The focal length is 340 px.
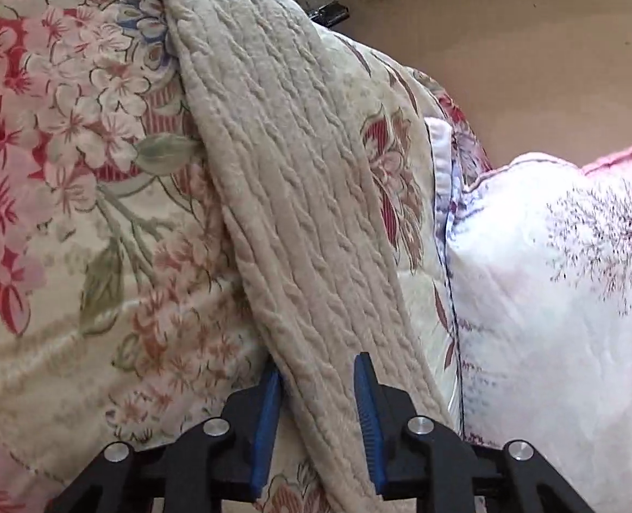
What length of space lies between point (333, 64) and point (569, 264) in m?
0.232

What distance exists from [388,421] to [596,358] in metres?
0.241

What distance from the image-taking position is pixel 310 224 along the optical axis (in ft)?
0.484

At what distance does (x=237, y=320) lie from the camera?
0.391 ft

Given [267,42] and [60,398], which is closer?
[60,398]

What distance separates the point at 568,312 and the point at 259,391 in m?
0.247

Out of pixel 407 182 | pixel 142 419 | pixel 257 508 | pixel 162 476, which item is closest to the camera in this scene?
pixel 162 476

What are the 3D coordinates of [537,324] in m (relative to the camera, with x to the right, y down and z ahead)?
(0.177, 0.051, 0.221)

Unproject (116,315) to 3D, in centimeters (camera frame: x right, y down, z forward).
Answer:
(-5.8, 1.6, 8.3)

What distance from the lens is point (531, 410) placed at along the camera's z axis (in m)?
0.220

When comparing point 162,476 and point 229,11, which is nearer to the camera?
point 162,476

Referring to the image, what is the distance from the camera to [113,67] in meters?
0.087

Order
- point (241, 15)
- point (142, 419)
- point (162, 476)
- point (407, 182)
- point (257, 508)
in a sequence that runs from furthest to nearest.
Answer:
point (407, 182) > point (241, 15) > point (257, 508) > point (142, 419) > point (162, 476)

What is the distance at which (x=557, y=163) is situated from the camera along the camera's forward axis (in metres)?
0.258

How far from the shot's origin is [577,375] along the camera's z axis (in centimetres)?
19.9

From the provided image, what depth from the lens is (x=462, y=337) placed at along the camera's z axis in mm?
269

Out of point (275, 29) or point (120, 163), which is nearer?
point (120, 163)

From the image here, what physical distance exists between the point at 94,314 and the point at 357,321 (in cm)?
11.7

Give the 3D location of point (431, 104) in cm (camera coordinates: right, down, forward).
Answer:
(11.2, -15.2, 29.2)

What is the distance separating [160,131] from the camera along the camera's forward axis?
101 millimetres

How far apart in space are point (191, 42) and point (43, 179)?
78 mm

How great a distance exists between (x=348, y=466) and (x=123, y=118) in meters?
0.172

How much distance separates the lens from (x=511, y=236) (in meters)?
0.248
